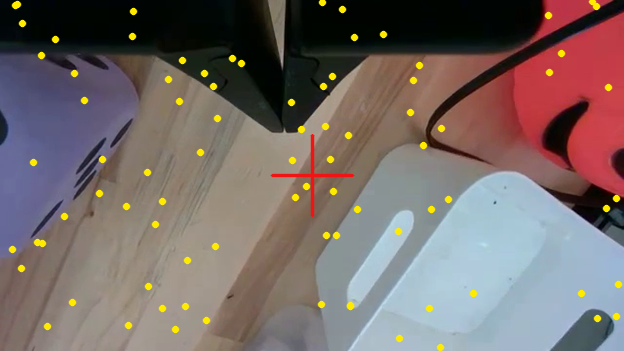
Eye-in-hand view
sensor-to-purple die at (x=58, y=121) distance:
9.3 cm.
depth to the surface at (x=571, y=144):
16.3 cm.
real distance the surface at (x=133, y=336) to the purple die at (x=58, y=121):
17.9 cm.
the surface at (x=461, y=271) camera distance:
25.6 cm.
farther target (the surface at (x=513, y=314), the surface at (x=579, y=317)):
The surface at (x=513, y=314).
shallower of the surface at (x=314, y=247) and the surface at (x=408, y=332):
The surface at (x=314, y=247).
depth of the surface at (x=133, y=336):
21.2 cm.
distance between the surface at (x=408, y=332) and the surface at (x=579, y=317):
12.2 cm.
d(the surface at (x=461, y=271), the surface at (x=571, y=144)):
13.4 cm.
